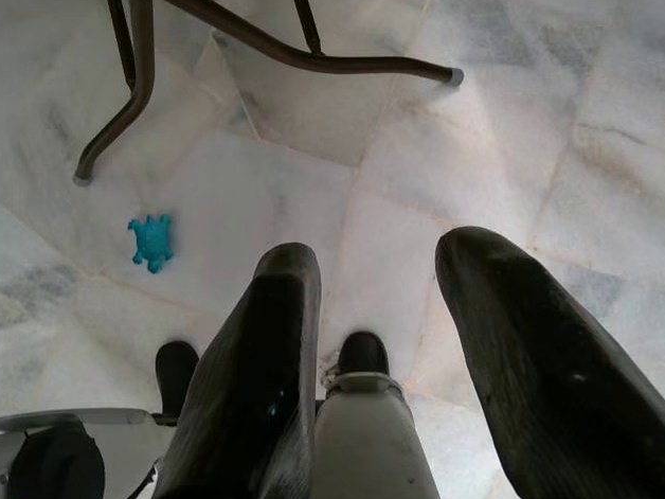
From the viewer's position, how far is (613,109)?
64.8cm

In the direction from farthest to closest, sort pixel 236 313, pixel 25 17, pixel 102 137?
1. pixel 25 17
2. pixel 102 137
3. pixel 236 313

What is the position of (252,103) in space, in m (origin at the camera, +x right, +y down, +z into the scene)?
(-0.130, -0.237, 0.694)

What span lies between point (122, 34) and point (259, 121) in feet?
0.721

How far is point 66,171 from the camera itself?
2.362ft

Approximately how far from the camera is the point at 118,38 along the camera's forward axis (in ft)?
1.929

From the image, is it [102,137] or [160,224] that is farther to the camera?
[160,224]

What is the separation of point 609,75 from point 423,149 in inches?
12.02

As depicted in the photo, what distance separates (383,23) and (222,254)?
17.82 inches

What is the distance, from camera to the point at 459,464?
61.8 cm

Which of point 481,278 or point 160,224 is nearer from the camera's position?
point 481,278

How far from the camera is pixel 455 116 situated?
2.180ft

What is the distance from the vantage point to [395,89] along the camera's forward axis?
675mm

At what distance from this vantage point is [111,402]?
67.7 centimetres

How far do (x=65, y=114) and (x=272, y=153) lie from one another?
376mm

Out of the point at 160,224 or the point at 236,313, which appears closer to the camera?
the point at 236,313

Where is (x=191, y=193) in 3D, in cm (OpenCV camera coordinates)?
(-22.8, -9.0, 69.0)

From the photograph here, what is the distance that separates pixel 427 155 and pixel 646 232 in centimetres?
33.9

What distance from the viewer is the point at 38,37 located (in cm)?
78.3

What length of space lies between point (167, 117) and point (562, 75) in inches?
24.91

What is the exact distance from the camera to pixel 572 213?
64.1 cm

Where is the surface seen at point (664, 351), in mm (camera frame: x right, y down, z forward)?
(474, 145, 614)

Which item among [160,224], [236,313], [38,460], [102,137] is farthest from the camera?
[160,224]
